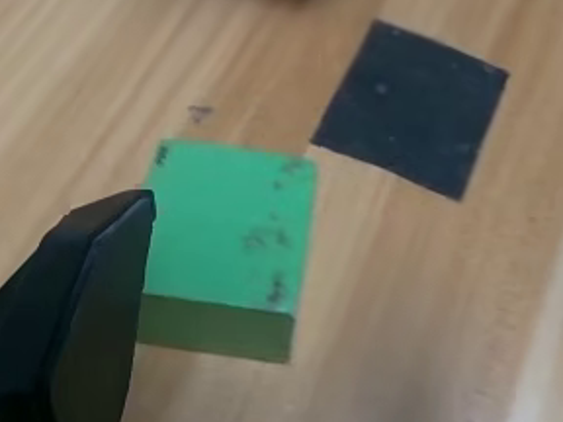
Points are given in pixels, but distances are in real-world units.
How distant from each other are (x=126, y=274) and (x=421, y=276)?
0.120 meters

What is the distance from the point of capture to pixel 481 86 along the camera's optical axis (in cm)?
24.3

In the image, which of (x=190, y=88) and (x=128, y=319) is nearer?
(x=128, y=319)

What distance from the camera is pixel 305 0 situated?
25.8 cm

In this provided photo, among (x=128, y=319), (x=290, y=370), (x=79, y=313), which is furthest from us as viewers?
(x=290, y=370)

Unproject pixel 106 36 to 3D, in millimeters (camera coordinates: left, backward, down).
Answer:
(56, -249, -56)

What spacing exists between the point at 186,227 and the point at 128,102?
0.078m

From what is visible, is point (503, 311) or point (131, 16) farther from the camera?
point (131, 16)

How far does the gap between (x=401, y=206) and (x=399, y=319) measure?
0.114ft

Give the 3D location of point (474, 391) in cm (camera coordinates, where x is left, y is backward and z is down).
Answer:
(-4.9, -19.6, 4.6)

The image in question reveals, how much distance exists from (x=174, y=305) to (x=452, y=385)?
0.076 metres

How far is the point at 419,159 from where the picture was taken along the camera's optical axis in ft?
0.753

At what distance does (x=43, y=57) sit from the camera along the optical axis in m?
0.245

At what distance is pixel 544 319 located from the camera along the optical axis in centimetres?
20.6

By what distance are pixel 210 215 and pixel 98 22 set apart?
0.108 meters

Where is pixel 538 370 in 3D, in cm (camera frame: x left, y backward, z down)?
(-6.7, -19.9, 4.2)

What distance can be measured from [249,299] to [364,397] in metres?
0.049

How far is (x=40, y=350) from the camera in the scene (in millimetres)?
81

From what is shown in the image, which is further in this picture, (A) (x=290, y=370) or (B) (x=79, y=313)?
(A) (x=290, y=370)

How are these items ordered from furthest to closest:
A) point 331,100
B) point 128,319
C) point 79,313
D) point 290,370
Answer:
point 331,100 > point 290,370 > point 128,319 > point 79,313

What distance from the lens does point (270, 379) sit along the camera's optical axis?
0.649 feet

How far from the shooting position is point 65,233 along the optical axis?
100mm

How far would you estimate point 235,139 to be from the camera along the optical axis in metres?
0.232
